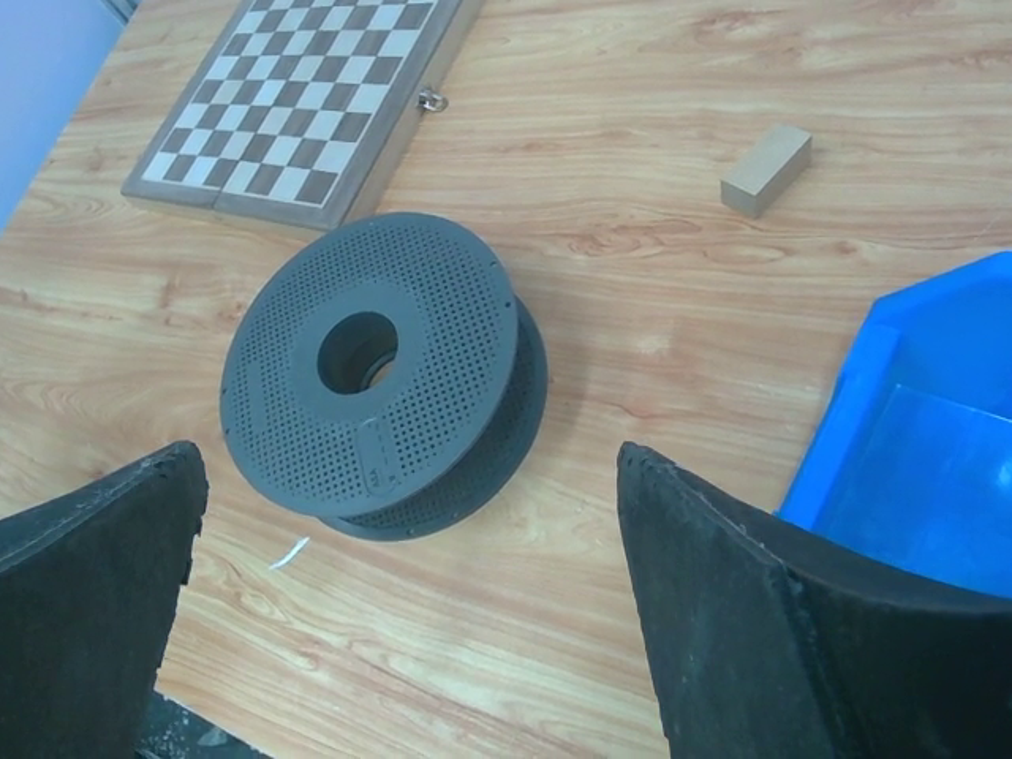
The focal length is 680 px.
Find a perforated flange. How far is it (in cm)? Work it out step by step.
Position in the image: (424, 347)
Opposite edges: (328, 522), (452, 223)
Apparent size = √((452 − 328)² + (522 − 223)²) = 324 px
True size ≈ 19.2 cm
Depth = focal length × true size ÷ apparent size = 680 × 19.2 ÷ 324 = 40.3 cm
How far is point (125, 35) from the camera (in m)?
0.856
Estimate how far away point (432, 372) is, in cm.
37.6
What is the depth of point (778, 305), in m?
0.382
